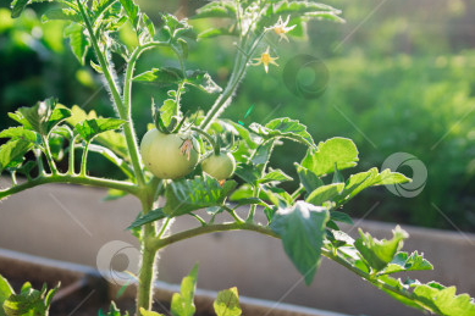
How far is the spot at pixel (310,217) from where the picture was taken in cm?

50.2cm

How far is the green leaf at (302,234) from me, looking through this camera in cm?

48.9cm

From the camera, how far is the green tomato fruit at (169,154) in cm?

56.8cm

How far do you reckon the green tomato fruit at (169,154) is from the green leaf at (302,234) in cm?

12.8cm

How much distance separates the camera from the spot at pixel (37,306) in cm?

63.3cm

What's the distance from my viewpoint to the spot at pixel (341,247) in cm?

57.3cm

the depth at the spot at pixel (188,178) in cm?

59.1cm

